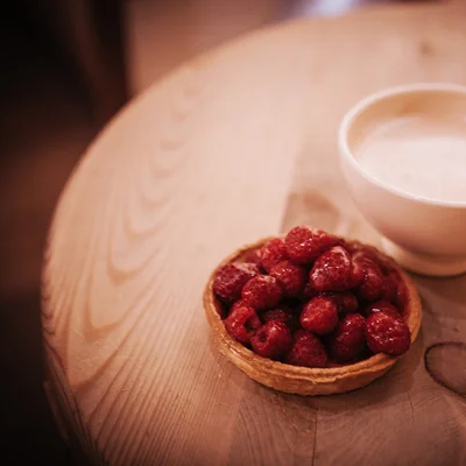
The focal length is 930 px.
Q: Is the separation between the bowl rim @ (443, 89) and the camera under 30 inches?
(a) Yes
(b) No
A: (a) Yes
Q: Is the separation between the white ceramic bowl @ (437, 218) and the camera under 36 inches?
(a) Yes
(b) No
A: (a) Yes
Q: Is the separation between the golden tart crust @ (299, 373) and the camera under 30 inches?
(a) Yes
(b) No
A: (a) Yes
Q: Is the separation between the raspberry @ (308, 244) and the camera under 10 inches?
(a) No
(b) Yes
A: (a) No
